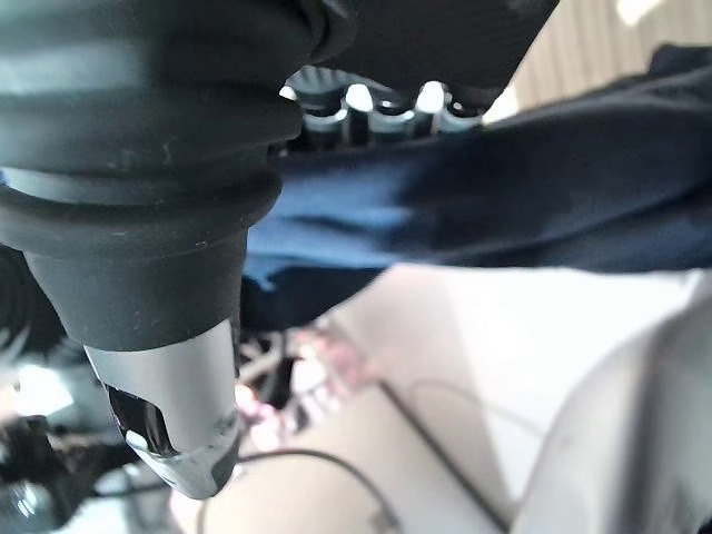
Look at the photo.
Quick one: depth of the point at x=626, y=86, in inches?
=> Approximately 6.0 inches.
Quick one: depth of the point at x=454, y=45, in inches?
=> Approximately 3.2 inches.
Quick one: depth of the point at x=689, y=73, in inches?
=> Approximately 6.2 inches.
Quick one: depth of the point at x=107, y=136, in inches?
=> Approximately 1.8 inches.
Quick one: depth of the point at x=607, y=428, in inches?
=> Approximately 6.4 inches.
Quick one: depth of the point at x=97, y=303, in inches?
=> Approximately 2.5 inches.
